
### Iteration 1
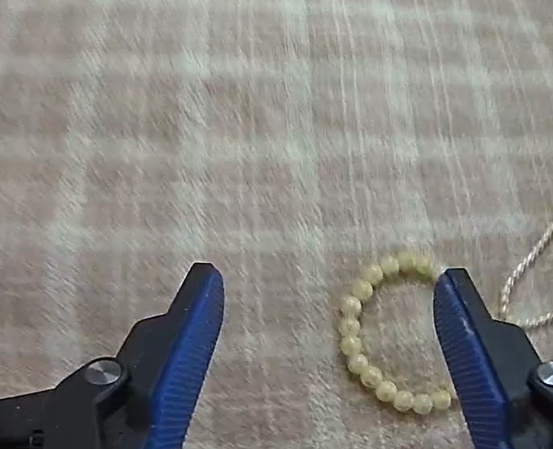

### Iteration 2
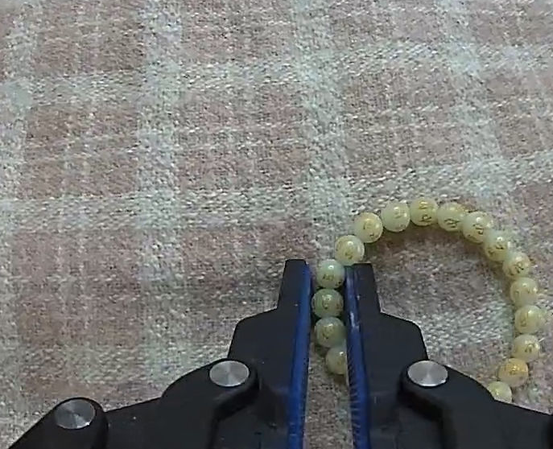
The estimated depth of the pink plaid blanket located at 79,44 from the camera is 14 centimeters.
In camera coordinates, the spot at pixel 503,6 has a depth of 14 centimeters.
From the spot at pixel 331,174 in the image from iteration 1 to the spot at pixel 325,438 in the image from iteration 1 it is 10 centimeters.
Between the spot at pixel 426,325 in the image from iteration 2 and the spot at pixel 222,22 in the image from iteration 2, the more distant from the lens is the spot at pixel 222,22 in the image from iteration 2.
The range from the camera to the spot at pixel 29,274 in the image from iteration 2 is 12 centimeters.
